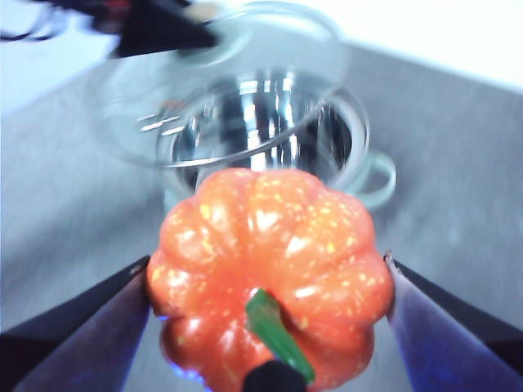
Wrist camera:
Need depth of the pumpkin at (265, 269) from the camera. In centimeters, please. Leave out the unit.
9.4

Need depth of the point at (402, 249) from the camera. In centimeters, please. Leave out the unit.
45.8

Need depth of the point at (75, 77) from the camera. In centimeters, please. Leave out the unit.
78.1

